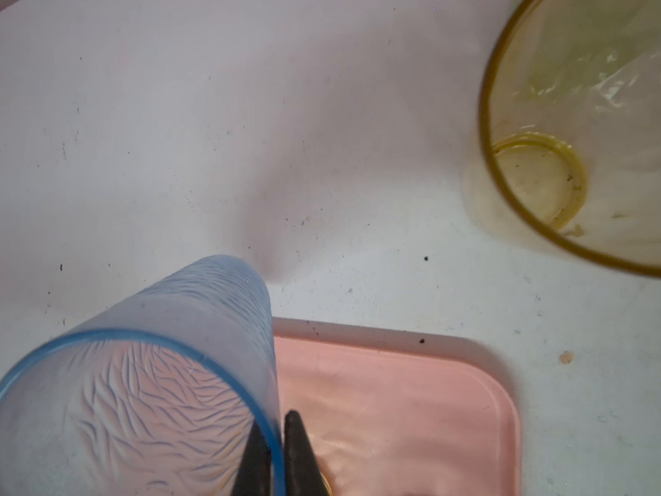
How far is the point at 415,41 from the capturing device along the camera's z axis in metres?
0.241

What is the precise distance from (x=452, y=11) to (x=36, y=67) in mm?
493

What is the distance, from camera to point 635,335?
20.9 centimetres

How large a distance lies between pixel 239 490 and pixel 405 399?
0.645ft

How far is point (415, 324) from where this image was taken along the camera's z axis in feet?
0.777

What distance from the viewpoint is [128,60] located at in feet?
1.019

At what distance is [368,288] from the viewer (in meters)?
0.245

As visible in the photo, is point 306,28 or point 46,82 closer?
point 306,28

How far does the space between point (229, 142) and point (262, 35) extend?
0.299ft

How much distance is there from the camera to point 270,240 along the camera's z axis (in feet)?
0.875

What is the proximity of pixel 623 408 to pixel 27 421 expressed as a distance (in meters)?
0.290

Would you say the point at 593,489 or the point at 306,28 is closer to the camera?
the point at 593,489

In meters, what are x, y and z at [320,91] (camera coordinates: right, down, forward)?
(-0.011, -0.119, 0.257)

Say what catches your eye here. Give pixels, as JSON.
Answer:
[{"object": "blue-grey tumbler", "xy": [136, 408]}]

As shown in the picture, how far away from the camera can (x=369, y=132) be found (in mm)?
247

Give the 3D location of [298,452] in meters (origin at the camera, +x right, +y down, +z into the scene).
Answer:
(-0.008, 0.046, 0.074)

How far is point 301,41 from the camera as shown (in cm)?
26.2
